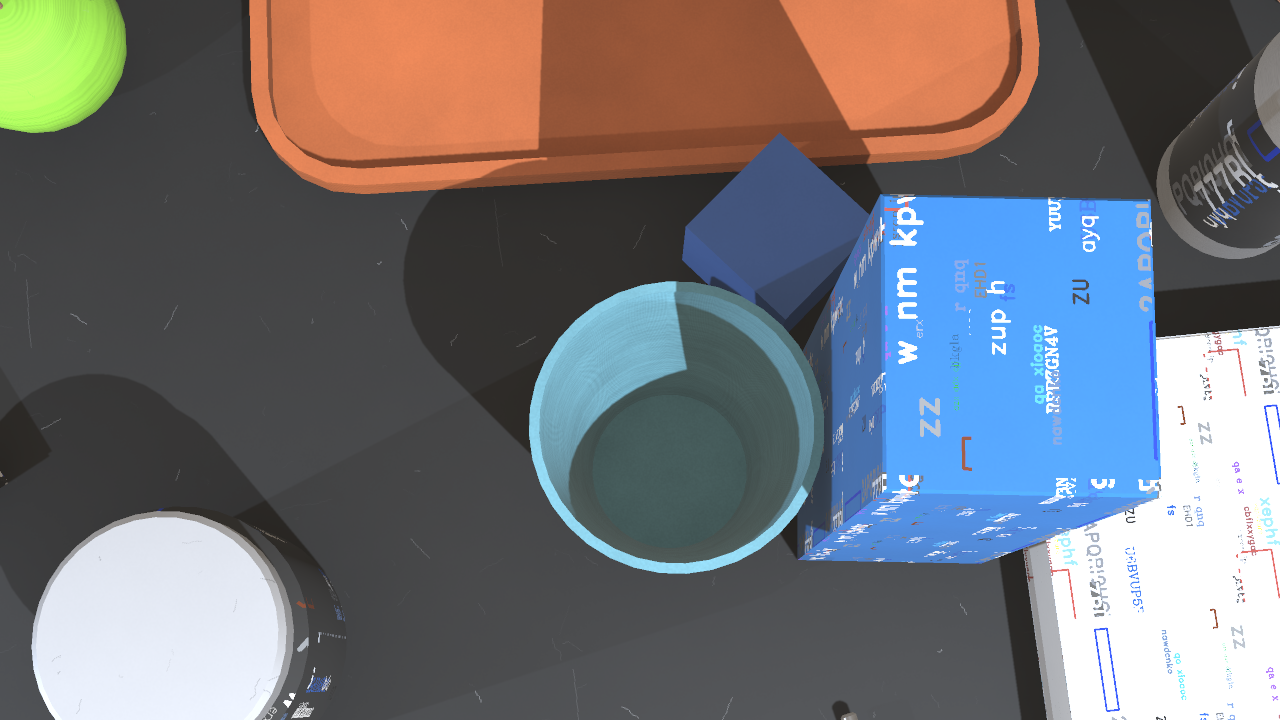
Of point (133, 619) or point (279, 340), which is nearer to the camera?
point (133, 619)

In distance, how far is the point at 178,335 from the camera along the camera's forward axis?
0.617 metres

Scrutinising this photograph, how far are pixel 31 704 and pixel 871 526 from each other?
30.8cm

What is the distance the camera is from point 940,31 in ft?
2.087

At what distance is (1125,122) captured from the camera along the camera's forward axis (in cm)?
63.3

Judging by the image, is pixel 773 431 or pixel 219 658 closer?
pixel 219 658

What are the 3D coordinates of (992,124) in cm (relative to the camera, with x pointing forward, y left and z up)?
(62.1, -12.8, 8.6)

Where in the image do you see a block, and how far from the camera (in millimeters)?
[776, 234], 577 millimeters

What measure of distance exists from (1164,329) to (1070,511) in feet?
0.703

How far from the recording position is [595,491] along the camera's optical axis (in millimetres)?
602

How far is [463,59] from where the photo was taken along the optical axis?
63.4cm

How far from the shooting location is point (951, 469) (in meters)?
0.394

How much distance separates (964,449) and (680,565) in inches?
4.79

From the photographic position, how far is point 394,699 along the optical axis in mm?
593

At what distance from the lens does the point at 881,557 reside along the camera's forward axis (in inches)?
22.93

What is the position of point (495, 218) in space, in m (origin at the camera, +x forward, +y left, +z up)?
(0.625, 0.053, 0.052)

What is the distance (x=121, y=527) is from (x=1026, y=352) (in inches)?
10.73

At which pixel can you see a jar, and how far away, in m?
[188,624], 0.503 m
